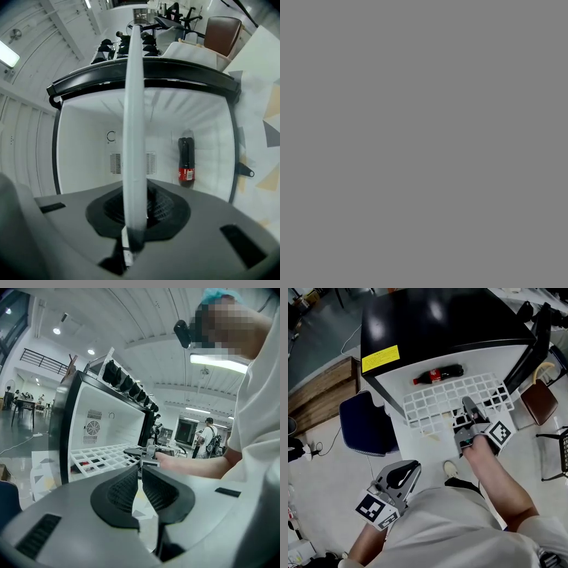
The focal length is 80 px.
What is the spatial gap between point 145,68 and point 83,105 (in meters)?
0.159

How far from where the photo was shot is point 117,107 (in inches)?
7.68

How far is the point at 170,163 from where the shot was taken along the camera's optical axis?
1.064 ft

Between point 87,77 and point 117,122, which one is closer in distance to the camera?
point 87,77

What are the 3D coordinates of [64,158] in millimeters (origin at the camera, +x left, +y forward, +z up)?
(180, 155, -44)

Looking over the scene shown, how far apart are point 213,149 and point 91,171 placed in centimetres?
38.8

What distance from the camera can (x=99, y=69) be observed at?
0.113m

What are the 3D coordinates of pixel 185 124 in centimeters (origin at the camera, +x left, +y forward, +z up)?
(-17.8, 29.6, 6.1)

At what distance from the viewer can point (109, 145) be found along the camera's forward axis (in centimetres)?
33.9

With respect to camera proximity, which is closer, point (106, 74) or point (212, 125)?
point (106, 74)

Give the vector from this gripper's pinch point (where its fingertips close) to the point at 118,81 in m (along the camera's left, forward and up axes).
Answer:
(0.031, 0.023, 0.160)

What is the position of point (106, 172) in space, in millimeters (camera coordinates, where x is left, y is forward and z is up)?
(145, 330, -139)

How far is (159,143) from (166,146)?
0.114ft

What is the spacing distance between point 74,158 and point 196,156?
1.286 ft

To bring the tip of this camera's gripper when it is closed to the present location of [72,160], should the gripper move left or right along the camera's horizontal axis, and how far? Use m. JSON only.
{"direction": "left", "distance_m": 0.167}

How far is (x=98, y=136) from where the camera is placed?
0.308 metres

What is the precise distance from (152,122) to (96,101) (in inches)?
8.22

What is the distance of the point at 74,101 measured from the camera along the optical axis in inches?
5.88

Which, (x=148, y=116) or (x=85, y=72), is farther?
(x=148, y=116)

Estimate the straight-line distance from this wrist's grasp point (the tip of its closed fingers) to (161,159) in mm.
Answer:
243

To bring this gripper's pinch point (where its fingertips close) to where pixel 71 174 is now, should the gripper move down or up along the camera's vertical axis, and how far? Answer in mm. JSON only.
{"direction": "down", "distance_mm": 36}

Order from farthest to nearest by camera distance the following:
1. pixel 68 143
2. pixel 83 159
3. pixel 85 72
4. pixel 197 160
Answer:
pixel 197 160, pixel 83 159, pixel 68 143, pixel 85 72

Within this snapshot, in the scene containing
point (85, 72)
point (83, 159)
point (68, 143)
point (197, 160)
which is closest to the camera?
point (85, 72)

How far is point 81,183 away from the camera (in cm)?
19.4

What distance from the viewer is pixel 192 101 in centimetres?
16.4

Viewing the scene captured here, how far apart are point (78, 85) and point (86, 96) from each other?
0.086 feet

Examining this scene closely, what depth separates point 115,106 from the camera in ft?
0.630
